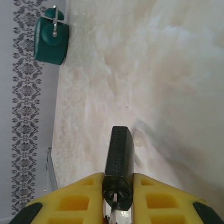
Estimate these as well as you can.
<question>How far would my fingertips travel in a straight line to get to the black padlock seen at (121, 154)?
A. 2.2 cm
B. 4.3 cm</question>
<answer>A. 2.2 cm</answer>
